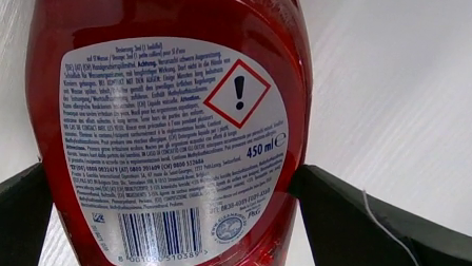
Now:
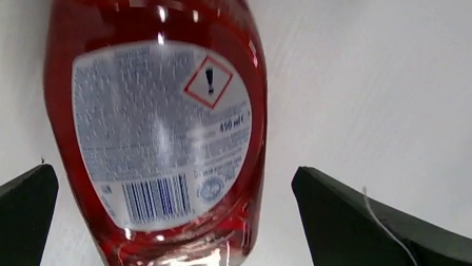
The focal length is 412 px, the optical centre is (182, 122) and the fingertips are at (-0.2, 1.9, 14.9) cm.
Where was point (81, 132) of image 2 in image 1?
[70, 146]
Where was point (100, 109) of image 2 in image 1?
[94, 119]
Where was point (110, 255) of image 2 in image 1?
out of view
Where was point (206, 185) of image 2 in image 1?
[224, 222]
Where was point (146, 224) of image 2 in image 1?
[146, 263]
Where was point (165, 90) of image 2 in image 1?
[181, 100]
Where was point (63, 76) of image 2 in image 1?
[50, 75]
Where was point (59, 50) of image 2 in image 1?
[45, 40]
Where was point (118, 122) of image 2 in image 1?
[116, 138]
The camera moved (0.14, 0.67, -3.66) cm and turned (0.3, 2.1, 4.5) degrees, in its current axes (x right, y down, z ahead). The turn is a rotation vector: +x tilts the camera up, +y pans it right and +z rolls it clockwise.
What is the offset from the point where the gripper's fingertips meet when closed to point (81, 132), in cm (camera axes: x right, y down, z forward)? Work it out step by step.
In image 1: (70, 146)
Lens distortion: small
With the camera's turn undone = (70, 146) rotated by (-0.3, -2.1, -4.5) degrees = (56, 158)
Parallax in y = 158 - 132 = 26 px
Pixels from centre = 158 - 122 = 36 px
Depth = (focal length · move down - pixels from centre · move ahead) / parallax = (412 · 0.67 - 36 · (-3.66)) / 26 = (276.04 - (-131.76)) / 26 = 407.8 / 26 = 15.7 cm
Right of the camera = (x - centre x) · depth / focal length = (81 - 182) · 15.7 / 412 = -3.8 cm
Down from the camera = (y - centre y) · depth / focal length = (132 - 122) · 15.7 / 412 = 0.4 cm
Offset = (right, down, depth) - fingertips = (-3.8, 0.4, 15.7) - (-0.2, 1.9, 14.9) = (-3.6, -1.5, 0.8) cm
Would the fingertips close on that exact spot? no
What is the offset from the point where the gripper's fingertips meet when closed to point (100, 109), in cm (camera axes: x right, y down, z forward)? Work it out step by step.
In image 1: (94, 119)
Lens distortion: small
With the camera's turn undone = (94, 119) rotated by (-0.3, -2.1, -4.5) degrees = (78, 129)
Parallax in x = 78 - 100 = -22 px
Pixels from centre = 78 - 182 = -104 px
Depth = (focal length · move right - pixels from centre · move ahead) / parallax = (412 · 0.14 - (-104) · (-3.66)) / (-22) = (57.68 - 380.64) / (-22) = -322.96 / (-22) = 14.7 cm
Right of the camera = (x - centre x) · depth / focal length = (100 - 182) · 14.7 / 412 = -2.9 cm
Down from the camera = (y - centre y) · depth / focal length = (109 - 122) · 14.7 / 412 = -0.5 cm
Offset = (right, down, depth) - fingertips = (-2.9, -0.5, 14.7) - (-0.2, 1.9, 14.9) = (-2.7, -2.4, -0.2) cm
Would the fingertips close on that exact spot? no
